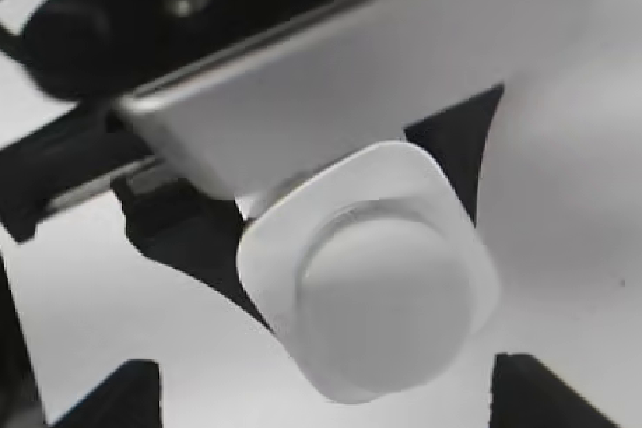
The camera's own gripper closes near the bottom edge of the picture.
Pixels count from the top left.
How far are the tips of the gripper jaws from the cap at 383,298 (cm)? 3.8 centimeters
